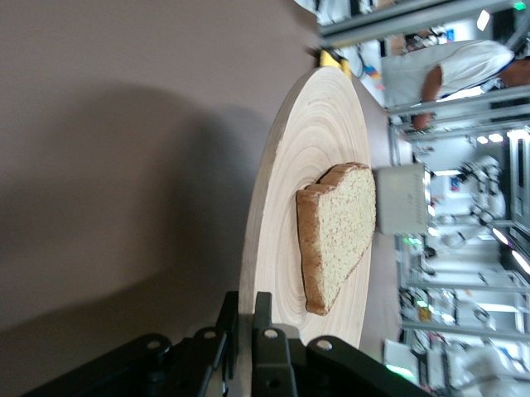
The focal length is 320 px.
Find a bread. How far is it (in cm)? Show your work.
Position in the image: (335, 231)
Edges: (333, 166), (340, 287)
Size in the image = sqrt((340 - 333)**2 + (287 - 166)**2) = 121 px
True size ~ 11.2 cm
Depth = focal length * true size / size in the image = 320 * 11.2 / 121 = 29.6 cm
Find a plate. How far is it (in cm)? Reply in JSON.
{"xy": [286, 207], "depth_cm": 23.5}
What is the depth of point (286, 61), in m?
0.47
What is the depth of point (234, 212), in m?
0.32
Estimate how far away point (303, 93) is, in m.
0.21
